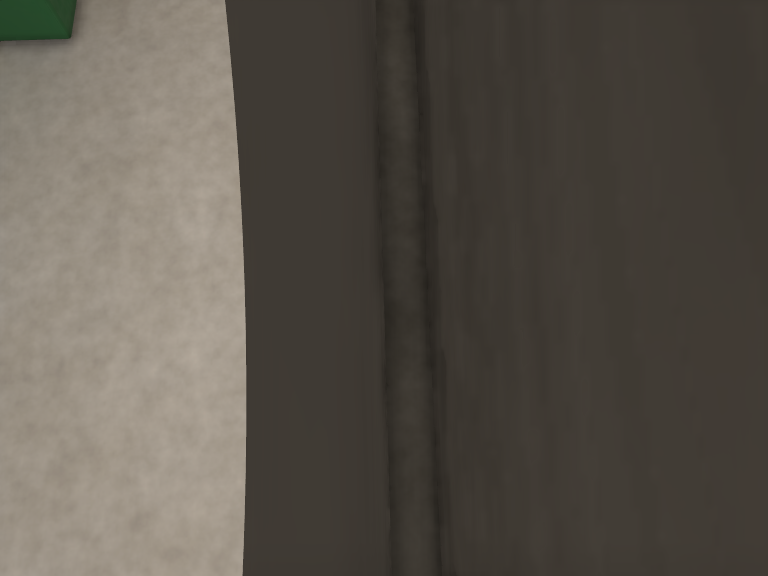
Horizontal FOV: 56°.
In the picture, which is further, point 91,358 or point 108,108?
point 108,108

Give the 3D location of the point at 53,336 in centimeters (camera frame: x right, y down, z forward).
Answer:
(-74.1, 10.9, 160.9)

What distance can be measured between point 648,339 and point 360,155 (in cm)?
17.2

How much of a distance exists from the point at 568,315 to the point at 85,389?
1419 mm

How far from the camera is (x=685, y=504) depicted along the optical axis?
0.235 metres

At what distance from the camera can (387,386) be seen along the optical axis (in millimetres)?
1561

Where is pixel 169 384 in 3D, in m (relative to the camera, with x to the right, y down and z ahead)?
(-0.468, 0.211, 1.568)

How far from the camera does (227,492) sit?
1.488 meters

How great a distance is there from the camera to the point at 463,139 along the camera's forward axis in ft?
2.745

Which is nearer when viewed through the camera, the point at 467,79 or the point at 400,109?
the point at 467,79

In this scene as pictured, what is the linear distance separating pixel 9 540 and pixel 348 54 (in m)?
1.656

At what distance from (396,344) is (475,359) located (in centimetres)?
81.4

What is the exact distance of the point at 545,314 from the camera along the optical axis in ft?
1.421

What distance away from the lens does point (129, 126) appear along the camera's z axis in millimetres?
1796

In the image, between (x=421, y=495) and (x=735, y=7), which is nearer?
(x=735, y=7)

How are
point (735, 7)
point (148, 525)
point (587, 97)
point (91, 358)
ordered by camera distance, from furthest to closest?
point (91, 358)
point (148, 525)
point (587, 97)
point (735, 7)

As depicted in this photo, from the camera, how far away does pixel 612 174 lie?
300 millimetres

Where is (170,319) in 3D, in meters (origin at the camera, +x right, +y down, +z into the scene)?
(-0.482, 0.071, 1.620)

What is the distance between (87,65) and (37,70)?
0.129 metres

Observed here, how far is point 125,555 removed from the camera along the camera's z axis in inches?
57.01

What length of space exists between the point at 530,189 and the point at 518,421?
177mm

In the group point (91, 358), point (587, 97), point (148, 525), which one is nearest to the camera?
point (587, 97)

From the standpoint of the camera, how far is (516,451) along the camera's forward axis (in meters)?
0.546
